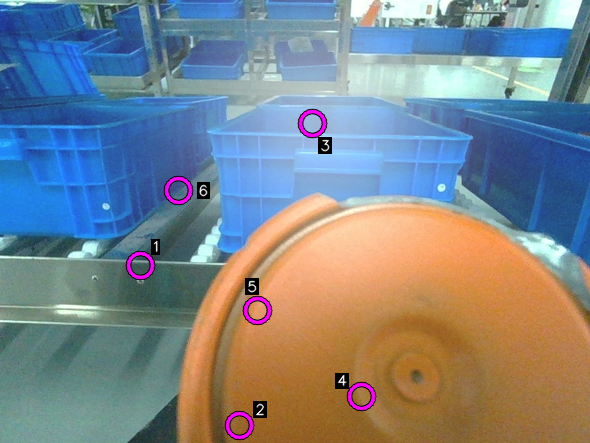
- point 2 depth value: 7.3 centimeters
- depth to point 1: 44.1 centimeters
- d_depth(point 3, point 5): 74.3 centimeters
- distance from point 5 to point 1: 40.4 centimeters
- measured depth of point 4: 7.3 centimeters
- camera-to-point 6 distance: 75.7 centimeters
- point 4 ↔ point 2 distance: 2.5 centimeters
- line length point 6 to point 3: 32.6 centimeters
